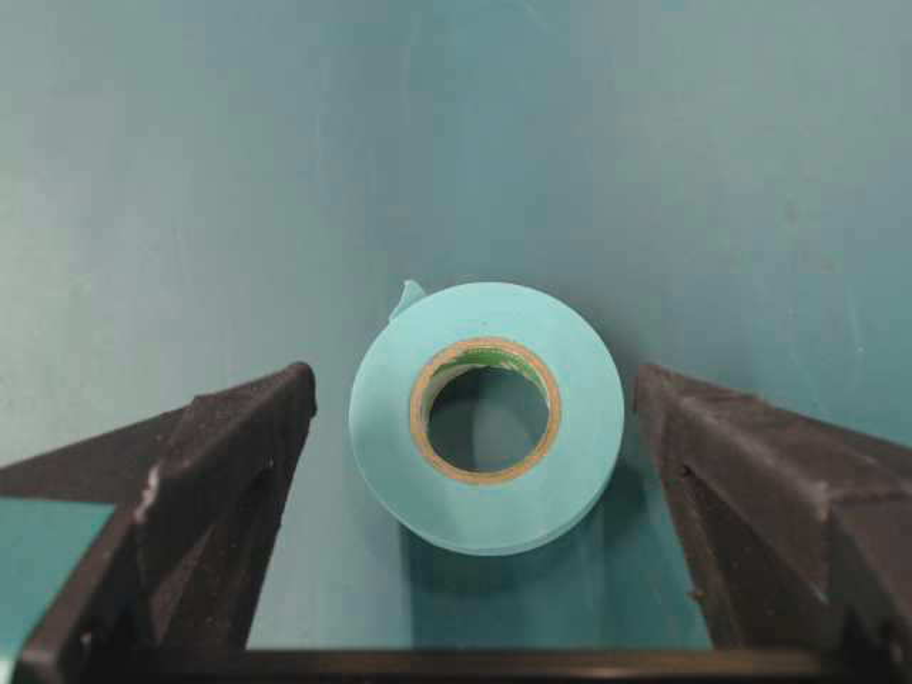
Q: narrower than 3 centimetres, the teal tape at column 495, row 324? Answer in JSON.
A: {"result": false}
